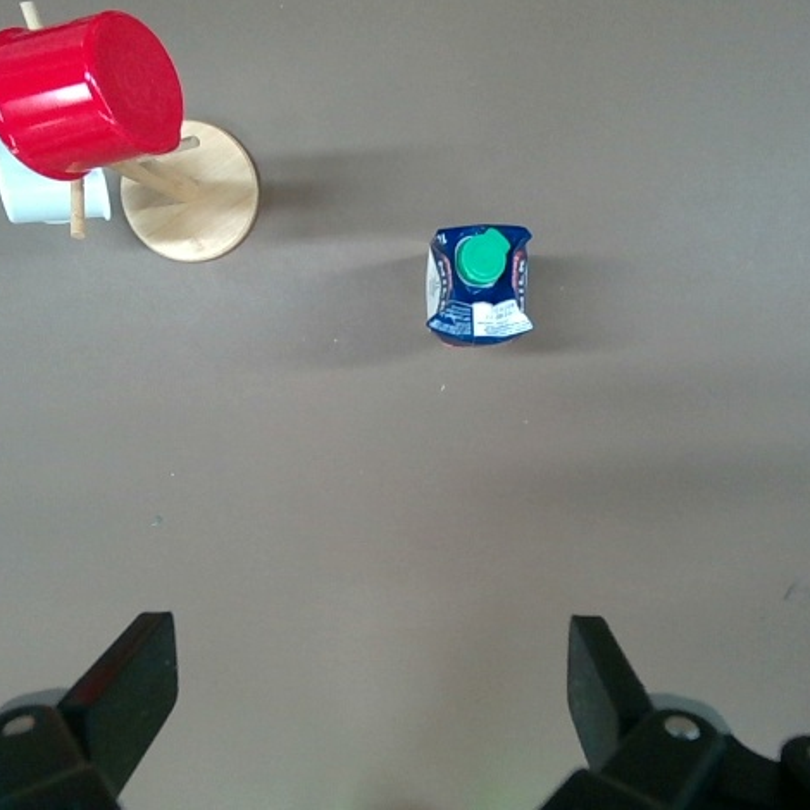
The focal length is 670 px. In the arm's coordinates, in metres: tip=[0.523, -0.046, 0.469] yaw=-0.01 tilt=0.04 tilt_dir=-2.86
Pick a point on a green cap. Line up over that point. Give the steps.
Green cap: at (479, 254)
Spot straight below the gripper: (421, 420)
Offset right in the image ≈ 0.044 m
Offset up in the image ≈ 0.128 m
Image right, in the arm's axes = (cos(yaw), sin(yaw)) = (cos(-0.01), sin(-0.01)) = (1.000, -0.010)
Image up, in the arm's axes = (-sin(yaw), cos(yaw)) = (0.010, 1.000)
Move = offset right * image right + offset up * image up = 0.044 * (1.000, -0.010) + 0.128 * (0.010, 1.000) = (0.045, 0.128) m
New position = tip + move = (0.523, -0.046) + (0.045, 0.128) = (0.568, 0.082) m
Distance to move = sqrt(0.045^2 + 0.128^2) = 0.136 m
Lined up to begin with (within 0.02 m)? 0.136 >= 0.02, so no
